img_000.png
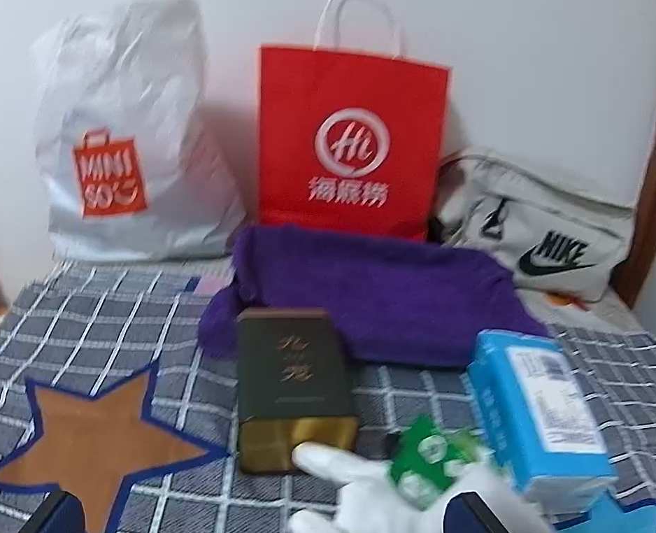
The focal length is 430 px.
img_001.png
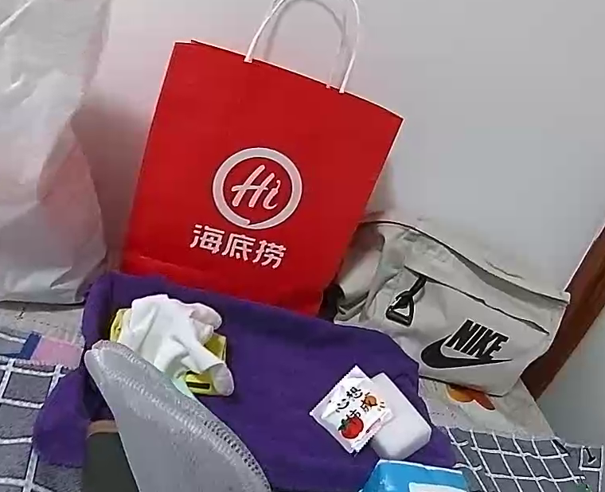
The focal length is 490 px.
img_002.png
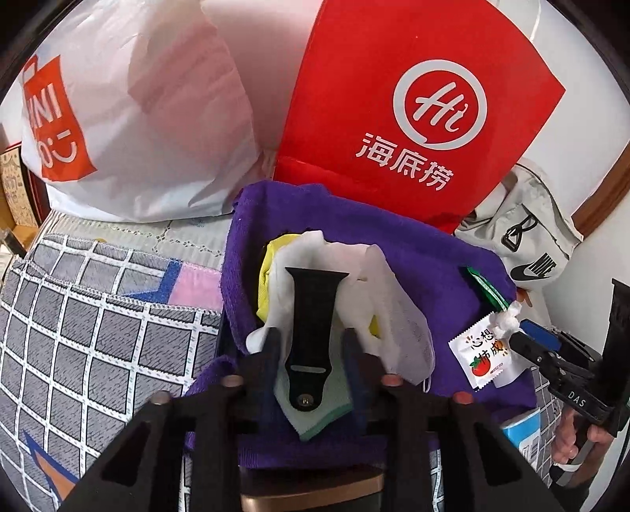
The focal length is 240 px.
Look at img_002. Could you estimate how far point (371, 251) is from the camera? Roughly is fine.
0.13 m
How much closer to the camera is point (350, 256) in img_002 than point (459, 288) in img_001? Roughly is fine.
0.44 m
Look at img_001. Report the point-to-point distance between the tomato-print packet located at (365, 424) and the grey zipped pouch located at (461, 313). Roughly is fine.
0.22 m
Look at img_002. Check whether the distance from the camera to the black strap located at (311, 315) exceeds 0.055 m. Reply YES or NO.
YES
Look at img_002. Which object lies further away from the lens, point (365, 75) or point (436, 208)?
point (436, 208)
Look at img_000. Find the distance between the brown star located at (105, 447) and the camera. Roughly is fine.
0.27 m
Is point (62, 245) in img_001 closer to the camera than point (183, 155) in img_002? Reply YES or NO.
NO
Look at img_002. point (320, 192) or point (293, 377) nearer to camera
point (293, 377)
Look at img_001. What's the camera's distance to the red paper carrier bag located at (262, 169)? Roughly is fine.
0.47 m
